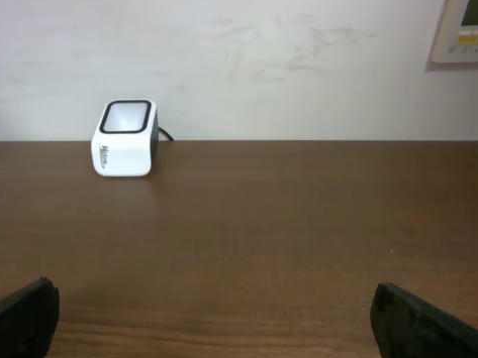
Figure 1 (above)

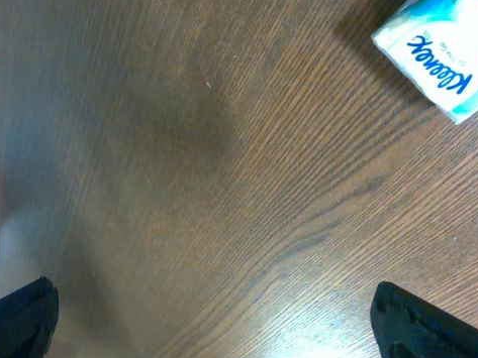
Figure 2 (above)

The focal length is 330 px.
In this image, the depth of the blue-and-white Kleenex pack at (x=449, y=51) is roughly 12.9 cm.
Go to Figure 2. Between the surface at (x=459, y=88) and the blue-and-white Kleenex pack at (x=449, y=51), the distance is 1.5 cm.
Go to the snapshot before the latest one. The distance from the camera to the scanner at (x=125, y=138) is 47.4 cm.
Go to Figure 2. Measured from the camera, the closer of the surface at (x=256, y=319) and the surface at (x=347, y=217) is the surface at (x=347, y=217).
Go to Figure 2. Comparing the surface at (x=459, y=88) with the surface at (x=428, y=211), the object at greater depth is the surface at (x=428, y=211).
